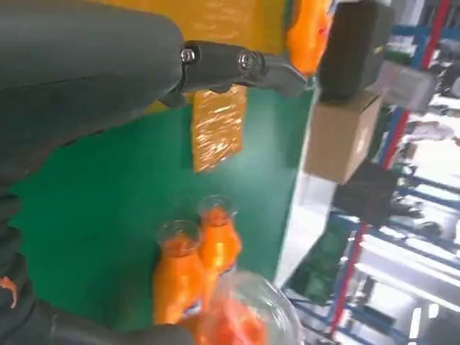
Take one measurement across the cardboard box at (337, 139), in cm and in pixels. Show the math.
Physical span ≈ 20.8 cm
Edge pixels: (326, 178), (348, 102)
Span in pixels = √((348 − 326)² + (178 − 102)²) = 79 px
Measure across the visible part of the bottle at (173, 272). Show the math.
Physical span ≈ 6.8 cm
Edge pixels: (154, 272), (204, 272)
Span in pixels = 204 − 154 = 50 px
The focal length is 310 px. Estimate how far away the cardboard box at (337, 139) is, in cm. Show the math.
Depth = focal length × physical span / span in pixels = 310 × 20.8 / 79 = 81.6 cm
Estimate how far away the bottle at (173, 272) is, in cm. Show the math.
Depth = focal length × physical span / span in pixels = 310 × 6.8 / 50 = 42.2 cm
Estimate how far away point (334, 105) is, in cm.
77.0
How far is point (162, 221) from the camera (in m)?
0.422
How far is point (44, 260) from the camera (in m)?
0.287
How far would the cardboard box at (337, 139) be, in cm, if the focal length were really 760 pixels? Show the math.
Depth = focal length × physical span / span in pixels = 760 × 20.8 / 79 = 200.1 cm
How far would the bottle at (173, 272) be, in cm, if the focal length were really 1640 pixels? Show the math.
Depth = focal length × physical span / span in pixels = 1640 × 6.8 / 50 = 223.0 cm
